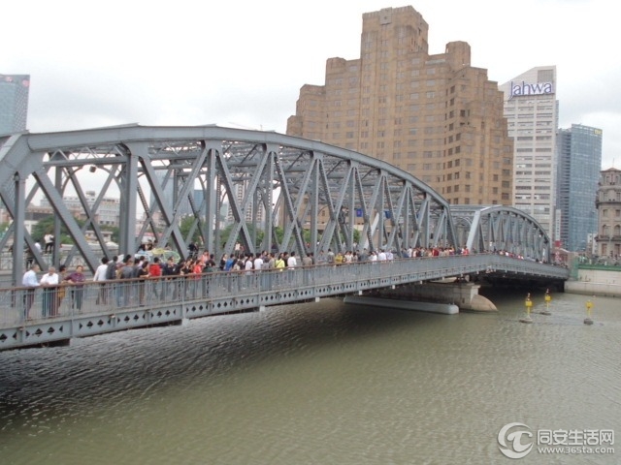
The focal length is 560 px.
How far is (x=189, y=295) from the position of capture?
16234 mm

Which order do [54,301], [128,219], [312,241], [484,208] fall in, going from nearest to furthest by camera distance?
[54,301] < [128,219] < [312,241] < [484,208]

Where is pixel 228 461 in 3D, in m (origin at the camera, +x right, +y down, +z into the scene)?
(-1.83, 5.11, 12.46)

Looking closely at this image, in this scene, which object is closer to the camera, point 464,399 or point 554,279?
point 464,399

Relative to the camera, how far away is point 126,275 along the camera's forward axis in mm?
14750

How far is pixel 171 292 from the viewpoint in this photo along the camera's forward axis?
1564cm

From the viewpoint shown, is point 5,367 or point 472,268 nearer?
point 5,367

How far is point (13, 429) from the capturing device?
13.3m

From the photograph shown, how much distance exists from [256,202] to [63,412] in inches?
549

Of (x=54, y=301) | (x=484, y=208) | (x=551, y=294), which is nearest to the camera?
(x=54, y=301)

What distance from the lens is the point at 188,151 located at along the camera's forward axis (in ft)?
74.7

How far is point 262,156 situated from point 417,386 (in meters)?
10.7

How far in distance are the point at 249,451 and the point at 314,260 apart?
12121mm

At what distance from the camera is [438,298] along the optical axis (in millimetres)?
39031

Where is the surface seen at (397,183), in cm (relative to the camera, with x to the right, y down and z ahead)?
(655, -370, 4219)

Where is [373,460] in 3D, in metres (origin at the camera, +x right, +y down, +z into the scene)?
(1.44, 5.26, 12.88)

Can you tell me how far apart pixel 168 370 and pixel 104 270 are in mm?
6080

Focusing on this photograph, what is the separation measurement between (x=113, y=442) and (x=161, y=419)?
5.57 feet

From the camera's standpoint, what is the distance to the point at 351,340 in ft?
88.5

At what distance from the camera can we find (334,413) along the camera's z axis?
16.0m

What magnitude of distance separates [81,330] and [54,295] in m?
1.18

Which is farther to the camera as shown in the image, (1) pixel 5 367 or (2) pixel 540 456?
(1) pixel 5 367

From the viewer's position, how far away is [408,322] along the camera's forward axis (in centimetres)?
3353
